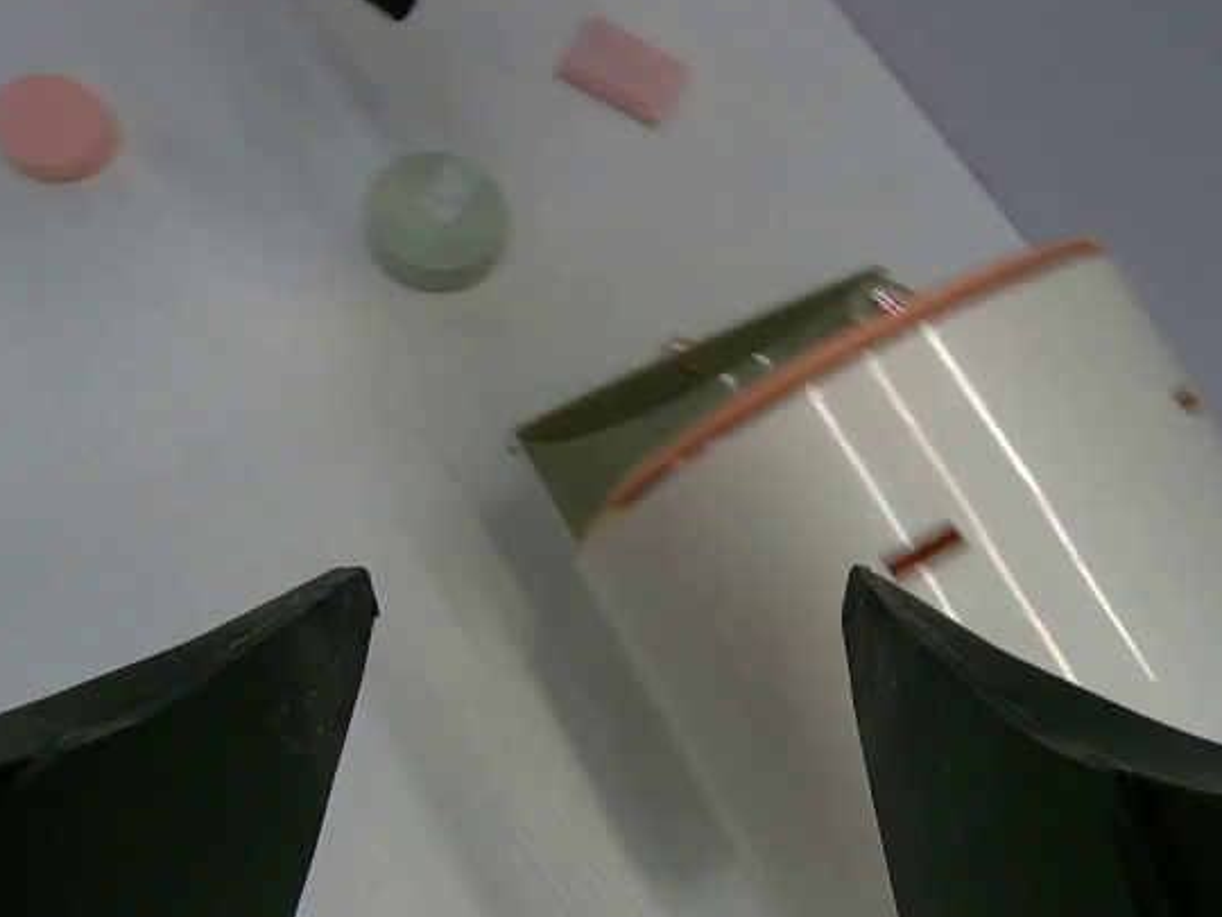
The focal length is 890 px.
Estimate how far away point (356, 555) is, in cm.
44.6
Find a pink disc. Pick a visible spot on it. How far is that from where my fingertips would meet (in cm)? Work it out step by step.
Where the fingertips would meet: pixel (605, 594), depth ≈ 14.9 cm
Pink disc: pixel (50, 125), depth ≈ 46.3 cm
Forward = object depth − fingertip depth = 46.3 − 14.9 = 31.4 cm
Right of the fingertips ≈ -30.7 cm
Down from the fingertips ≈ -21.2 cm
Total distance = √(forward² + right² + down²) = √(31.4² + (-30.7)² + (-21.2)²) = 48.8 cm
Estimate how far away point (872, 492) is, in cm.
24.3
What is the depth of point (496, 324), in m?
0.503
